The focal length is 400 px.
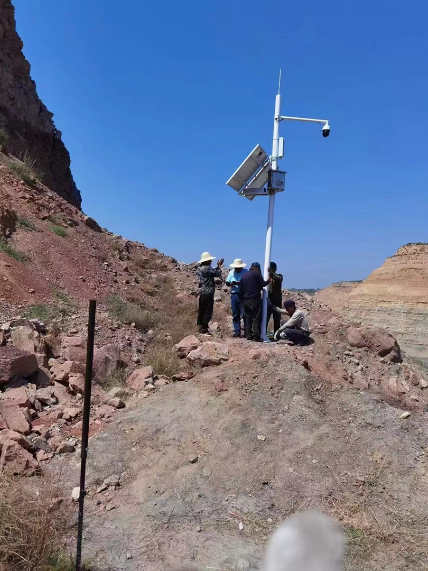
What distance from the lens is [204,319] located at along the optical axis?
24.6 ft

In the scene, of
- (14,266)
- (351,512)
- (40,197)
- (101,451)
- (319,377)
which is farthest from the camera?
(40,197)

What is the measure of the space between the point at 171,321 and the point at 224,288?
398 cm

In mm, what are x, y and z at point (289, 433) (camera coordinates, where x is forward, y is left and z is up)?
(4586, -876, -1713)

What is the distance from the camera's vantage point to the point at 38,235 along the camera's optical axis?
9633mm

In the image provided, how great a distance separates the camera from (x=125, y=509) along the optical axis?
3.69 metres

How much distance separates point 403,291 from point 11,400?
32246 millimetres

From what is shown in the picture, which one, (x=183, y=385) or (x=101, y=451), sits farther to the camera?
(x=183, y=385)

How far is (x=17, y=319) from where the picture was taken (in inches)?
264

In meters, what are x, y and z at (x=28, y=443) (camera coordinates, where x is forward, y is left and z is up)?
(4.20, 1.96, -1.67)

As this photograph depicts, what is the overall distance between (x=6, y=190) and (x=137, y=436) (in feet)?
27.8

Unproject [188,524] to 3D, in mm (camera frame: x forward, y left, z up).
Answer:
(3529, 223, -2121)

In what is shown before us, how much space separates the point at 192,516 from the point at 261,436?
1.24 meters

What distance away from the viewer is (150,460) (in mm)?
4289

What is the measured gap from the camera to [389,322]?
31.6 meters

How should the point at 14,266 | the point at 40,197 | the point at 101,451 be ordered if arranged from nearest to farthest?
the point at 101,451
the point at 14,266
the point at 40,197

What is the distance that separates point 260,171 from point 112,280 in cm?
541

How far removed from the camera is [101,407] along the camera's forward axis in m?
5.22

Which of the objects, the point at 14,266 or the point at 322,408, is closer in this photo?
the point at 322,408

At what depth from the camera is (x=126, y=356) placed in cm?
691

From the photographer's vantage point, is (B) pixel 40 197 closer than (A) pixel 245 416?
No

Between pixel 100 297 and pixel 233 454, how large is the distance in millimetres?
5760

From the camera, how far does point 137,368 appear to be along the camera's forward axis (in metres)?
6.59
